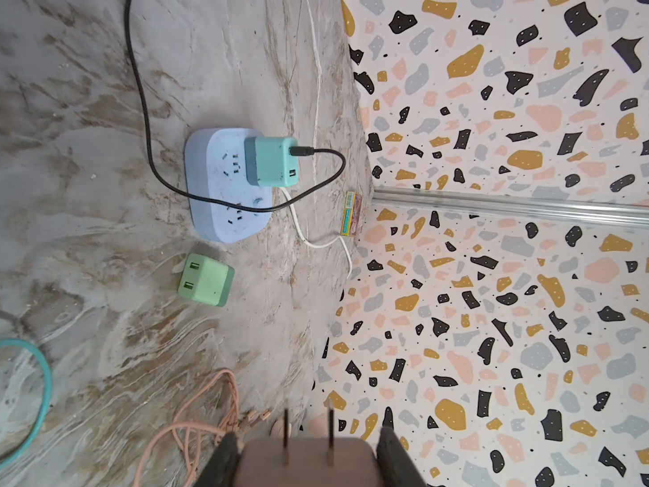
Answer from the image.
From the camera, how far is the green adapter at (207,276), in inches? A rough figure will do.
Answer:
about 11 in
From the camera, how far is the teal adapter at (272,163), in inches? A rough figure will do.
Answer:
about 11 in
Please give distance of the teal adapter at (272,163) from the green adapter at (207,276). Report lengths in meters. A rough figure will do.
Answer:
about 0.12 m
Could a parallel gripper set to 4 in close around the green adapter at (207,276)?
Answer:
yes
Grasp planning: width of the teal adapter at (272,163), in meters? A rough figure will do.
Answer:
about 0.05 m
